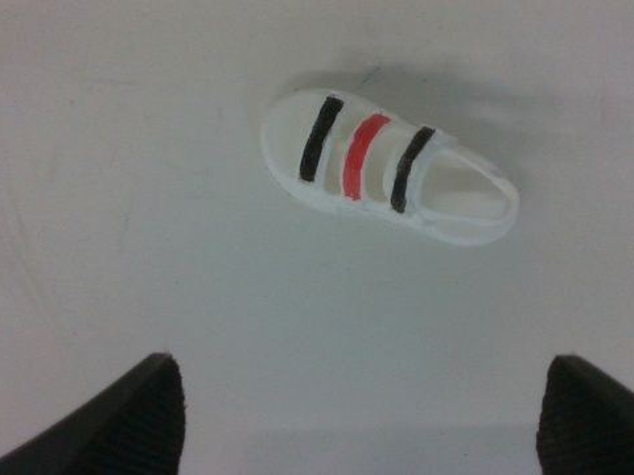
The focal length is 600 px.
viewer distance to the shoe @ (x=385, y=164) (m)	0.26
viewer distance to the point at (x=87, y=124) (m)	0.30
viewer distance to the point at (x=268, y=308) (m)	0.30
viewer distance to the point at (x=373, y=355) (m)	0.31
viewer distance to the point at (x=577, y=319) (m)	0.31
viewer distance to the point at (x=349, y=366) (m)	0.31
